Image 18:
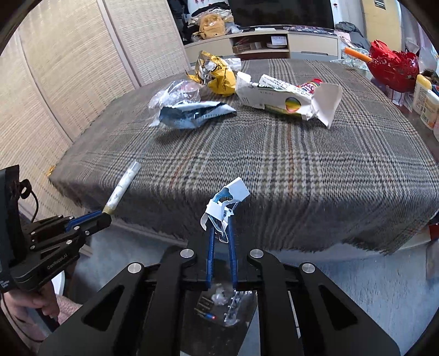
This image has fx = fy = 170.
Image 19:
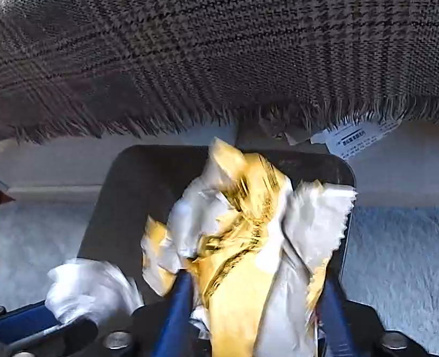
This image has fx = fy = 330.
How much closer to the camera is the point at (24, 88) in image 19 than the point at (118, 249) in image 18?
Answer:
0.317 m
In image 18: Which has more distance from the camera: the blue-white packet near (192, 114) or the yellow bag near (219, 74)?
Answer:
the yellow bag
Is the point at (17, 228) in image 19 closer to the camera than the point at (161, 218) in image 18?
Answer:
no
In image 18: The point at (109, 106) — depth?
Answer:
roughly 0.580 m
